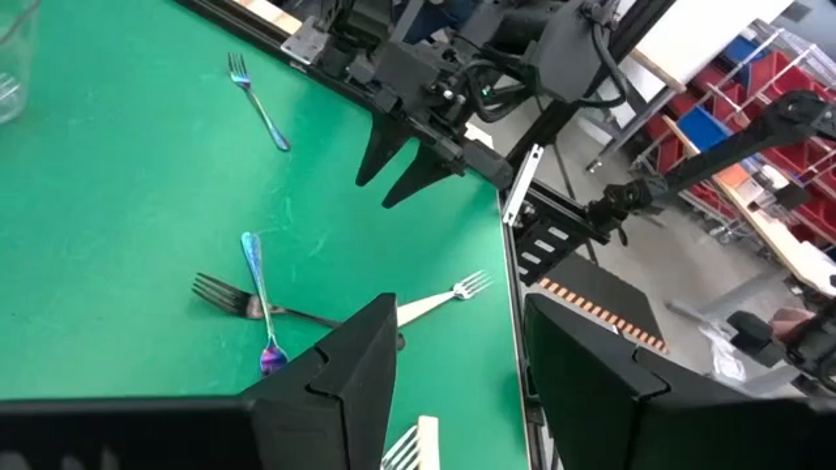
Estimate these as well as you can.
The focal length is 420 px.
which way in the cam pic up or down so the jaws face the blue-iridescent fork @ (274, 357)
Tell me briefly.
Down.
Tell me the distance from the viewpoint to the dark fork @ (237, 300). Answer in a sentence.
It's 367 mm away.
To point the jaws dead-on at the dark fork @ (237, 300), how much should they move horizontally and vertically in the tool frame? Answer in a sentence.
Go 172 mm left and 120 mm down.
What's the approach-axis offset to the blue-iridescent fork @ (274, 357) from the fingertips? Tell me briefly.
About 201 mm along the axis.
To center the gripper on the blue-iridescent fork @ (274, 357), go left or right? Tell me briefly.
My answer: left.
